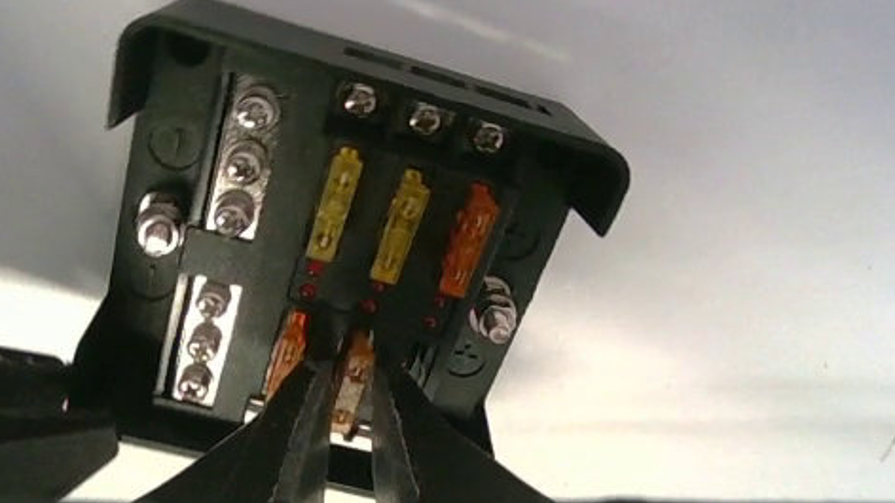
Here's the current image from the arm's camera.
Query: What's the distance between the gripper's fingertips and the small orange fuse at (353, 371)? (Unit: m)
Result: 0.008 metres
